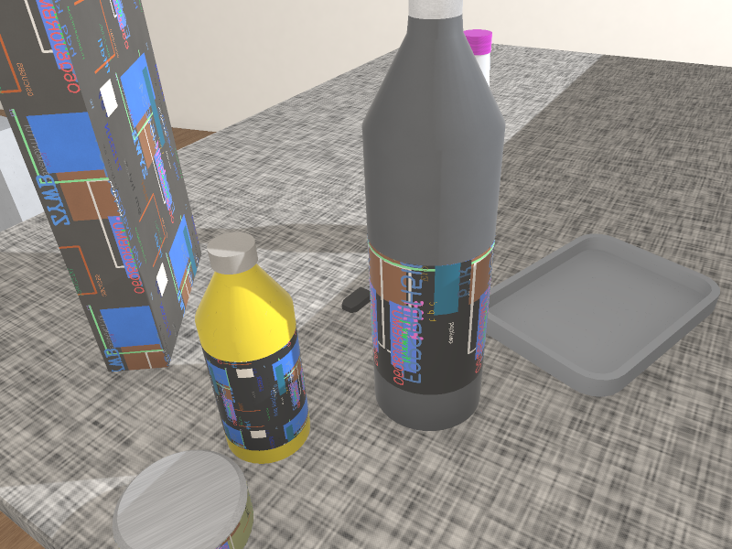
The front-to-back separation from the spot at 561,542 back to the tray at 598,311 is 19 cm.
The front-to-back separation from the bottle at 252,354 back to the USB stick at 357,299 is 21 cm.
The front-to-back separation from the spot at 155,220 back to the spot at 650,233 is 16 cm.
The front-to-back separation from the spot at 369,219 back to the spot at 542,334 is 15 cm.
